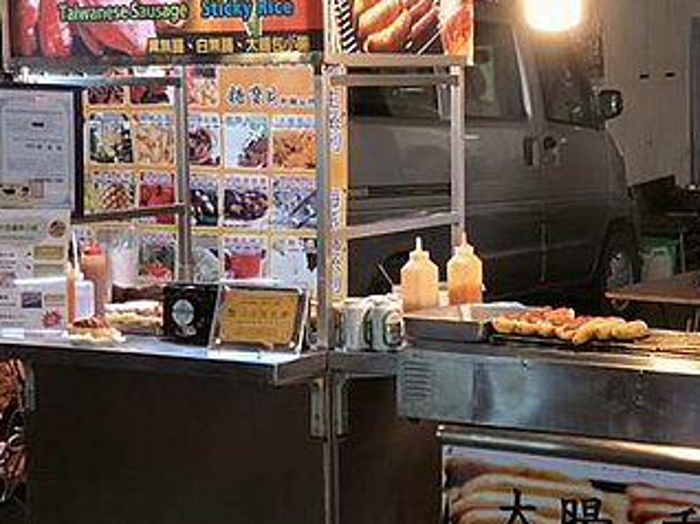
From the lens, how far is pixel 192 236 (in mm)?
5586

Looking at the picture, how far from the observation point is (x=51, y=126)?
5.38 meters

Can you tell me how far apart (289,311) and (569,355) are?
93 cm

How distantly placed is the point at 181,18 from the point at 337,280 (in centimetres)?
89

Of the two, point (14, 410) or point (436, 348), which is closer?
point (436, 348)

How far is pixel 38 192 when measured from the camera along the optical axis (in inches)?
211

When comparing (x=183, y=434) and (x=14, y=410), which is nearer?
(x=183, y=434)

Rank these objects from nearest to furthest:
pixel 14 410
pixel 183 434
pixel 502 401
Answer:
pixel 502 401, pixel 183 434, pixel 14 410

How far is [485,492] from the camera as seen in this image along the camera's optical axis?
14.4 feet

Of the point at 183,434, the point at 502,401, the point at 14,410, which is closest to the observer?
the point at 502,401

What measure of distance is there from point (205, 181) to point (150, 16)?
594 mm

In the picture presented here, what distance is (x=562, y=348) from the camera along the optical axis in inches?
172

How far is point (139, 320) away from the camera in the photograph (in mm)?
5446

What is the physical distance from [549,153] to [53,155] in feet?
19.1

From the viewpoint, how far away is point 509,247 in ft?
34.3

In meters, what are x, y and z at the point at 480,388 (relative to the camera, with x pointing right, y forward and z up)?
(0.33, 4.36, -0.32)

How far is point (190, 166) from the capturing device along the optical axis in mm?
5566

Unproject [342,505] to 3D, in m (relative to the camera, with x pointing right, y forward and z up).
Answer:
(-0.02, 4.94, -0.68)

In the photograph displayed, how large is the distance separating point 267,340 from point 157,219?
88 cm

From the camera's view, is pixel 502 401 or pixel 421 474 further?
pixel 421 474

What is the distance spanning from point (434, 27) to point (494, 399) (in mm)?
1525

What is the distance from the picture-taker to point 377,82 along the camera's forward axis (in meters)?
5.16

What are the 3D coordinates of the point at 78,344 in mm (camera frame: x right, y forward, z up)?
(-780, 5148, -238)
